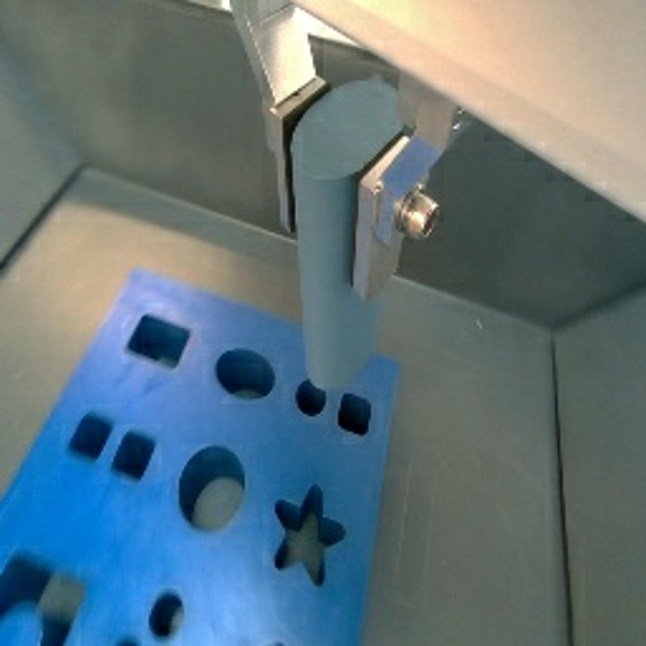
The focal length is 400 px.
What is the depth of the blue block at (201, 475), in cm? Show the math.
Physical span ≈ 22.9 cm
Edge pixels: (31, 452), (376, 499)
Span in the image = √((376 − 31)² + (499 − 452)²) = 348 px
Depth = focal length × physical span ÷ span in the image = 400 × 22.9 ÷ 348 = 26.3 cm
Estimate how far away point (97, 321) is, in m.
0.364
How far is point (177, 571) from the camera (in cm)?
23.3
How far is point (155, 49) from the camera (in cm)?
34.8
